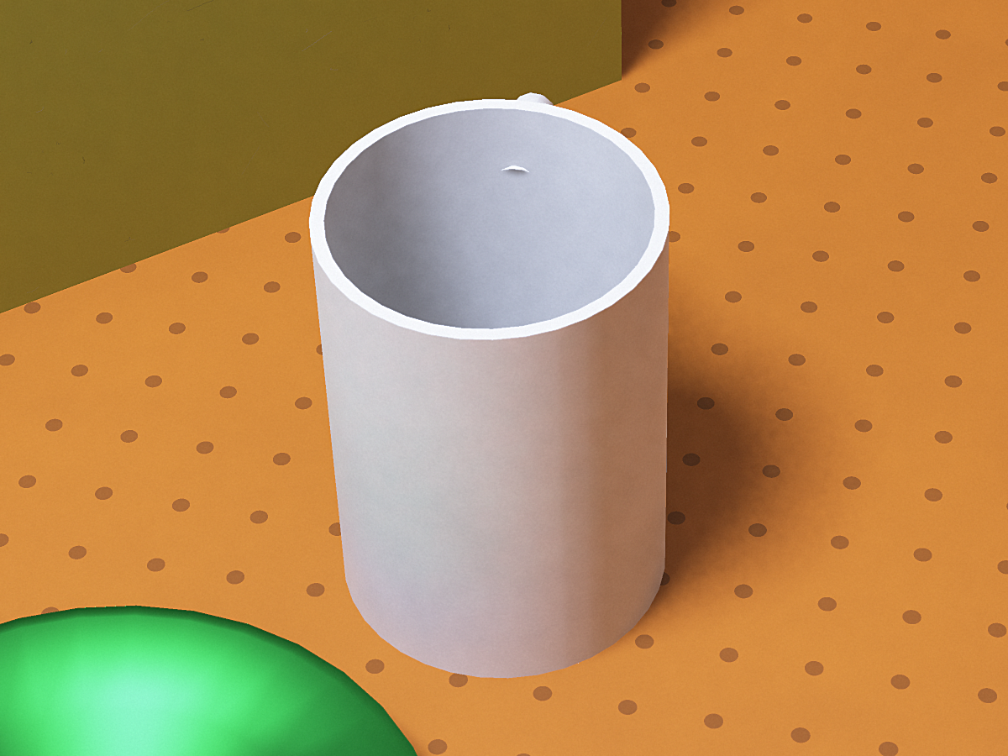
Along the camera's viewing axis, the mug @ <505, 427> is 61 centimetres out.
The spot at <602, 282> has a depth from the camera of 66 centimetres.
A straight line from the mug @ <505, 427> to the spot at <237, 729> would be 9 centimetres long.
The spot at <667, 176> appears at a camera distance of 78 centimetres.
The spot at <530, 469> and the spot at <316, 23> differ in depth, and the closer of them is the spot at <530, 469>.
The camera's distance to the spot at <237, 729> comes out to 64 centimetres.
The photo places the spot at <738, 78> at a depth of 81 centimetres.
